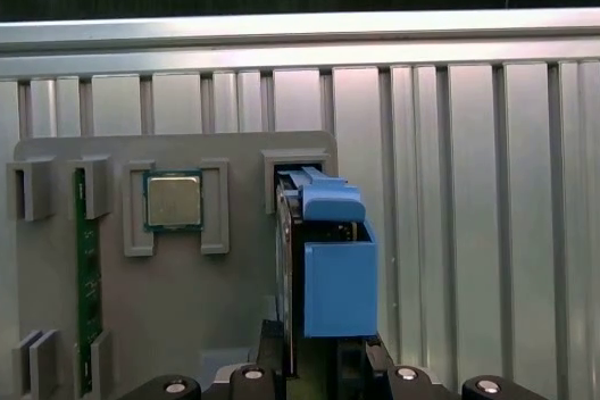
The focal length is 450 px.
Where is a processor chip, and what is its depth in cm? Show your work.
Location: (173, 192)
Opposite edges: (173, 172), (173, 228)
Size in pixels = 228 - 172 = 56 px
True size ≈ 3.5 cm
Distance = focal length · true size / size in pixels = 450 · 3.5 / 56 = 28.1 cm
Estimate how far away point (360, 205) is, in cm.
12.4
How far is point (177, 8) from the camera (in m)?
1.073
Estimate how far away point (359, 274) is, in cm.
12.0
